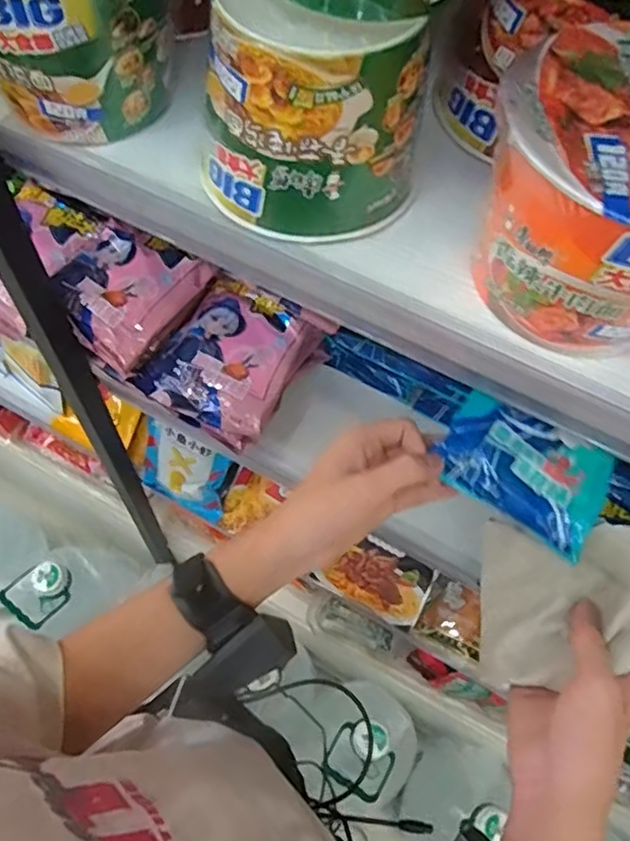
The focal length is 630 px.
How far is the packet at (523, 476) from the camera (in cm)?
45.7
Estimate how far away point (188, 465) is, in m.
0.856
